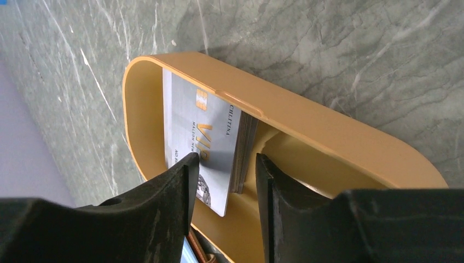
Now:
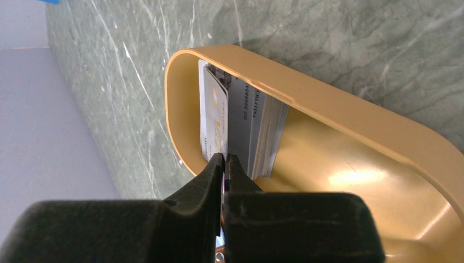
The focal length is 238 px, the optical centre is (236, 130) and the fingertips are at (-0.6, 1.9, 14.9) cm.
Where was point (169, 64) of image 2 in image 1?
[127, 72]
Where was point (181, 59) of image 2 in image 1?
[141, 67]
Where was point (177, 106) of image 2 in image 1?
[137, 118]
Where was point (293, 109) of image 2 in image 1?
[261, 122]
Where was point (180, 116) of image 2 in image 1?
[141, 129]
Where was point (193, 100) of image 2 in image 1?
[156, 112]
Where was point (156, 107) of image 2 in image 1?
[119, 119]
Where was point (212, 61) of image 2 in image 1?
[172, 69]
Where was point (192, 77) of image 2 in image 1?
[154, 87]
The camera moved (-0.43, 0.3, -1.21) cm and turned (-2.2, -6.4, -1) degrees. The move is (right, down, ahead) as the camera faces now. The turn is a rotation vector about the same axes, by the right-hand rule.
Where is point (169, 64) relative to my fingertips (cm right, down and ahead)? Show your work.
Match in image 1: (127, 72)
Lens distortion: small, but there's too little parallax to triangulate reliably
Estimated depth ≈ 16.4 cm
Right of the camera = (x - centre x) * depth / focal length = (169 - 236) * 16.4 / 238 = -4.6 cm
Down from the camera = (y - centre y) * depth / focal length = (64 - 130) * 16.4 / 238 = -4.5 cm
From the fingertips = (right, down, depth) - fingertips = (-4.6, -4.5, 16.4) - (-0.6, 1.9, 14.9) = (-4.0, -6.4, 1.5) cm
Between the fingers? no
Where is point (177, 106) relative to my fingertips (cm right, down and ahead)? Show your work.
Match in image 1: (137, 118)
Lens distortion: small
With the camera's turn undone = (137, 118) rotated by (2.2, 6.4, 1) degrees = (167, 108)
Disparity in x = 167 - 177 = -10 px
Pixels from centre = 167 - 236 = -69 px
Depth = (focal length * move right - pixels from centre * move ahead) / disparity = (238 * (-0.43) - (-69) * (-1.21)) / (-10) = (-102.34 - 83.49) / (-10) = -185.83 / (-10) = 18.6 cm
Right of the camera = (x - centre x) * depth / focal length = (177 - 236) * 18.6 / 238 = -4.6 cm
Down from the camera = (y - centre y) * depth / focal length = (106 - 130) * 18.6 / 238 = -1.9 cm
From the fingertips = (right, down, depth) - fingertips = (-4.6, -1.9, 18.6) - (-0.6, 1.9, 14.9) = (-4.0, -3.8, 3.7) cm
Between the fingers? no
